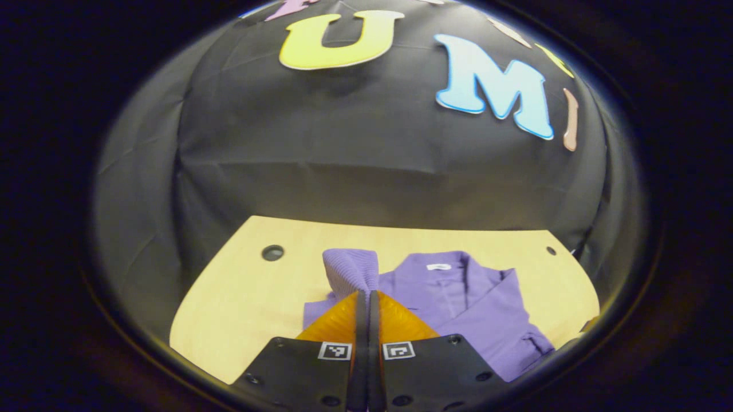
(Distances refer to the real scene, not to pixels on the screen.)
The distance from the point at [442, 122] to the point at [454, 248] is 0.368 m.
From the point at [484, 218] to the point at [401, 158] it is 0.344 m.
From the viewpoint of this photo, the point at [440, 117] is 0.363 m away.
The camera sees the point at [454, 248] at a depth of 0.441 m.
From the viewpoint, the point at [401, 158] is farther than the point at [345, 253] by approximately 0.234 m.
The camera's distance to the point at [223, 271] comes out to 0.296 m.
